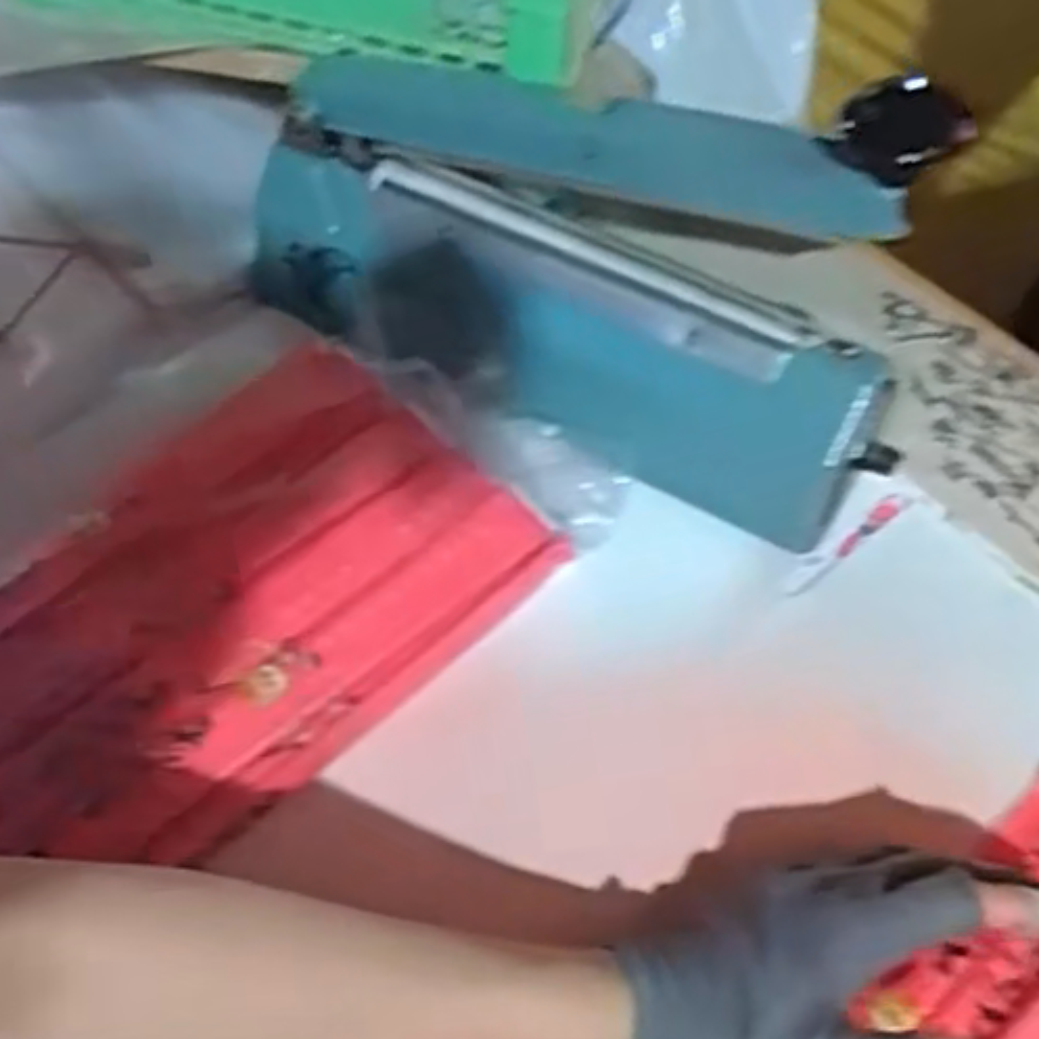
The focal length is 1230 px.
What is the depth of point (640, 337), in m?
0.472
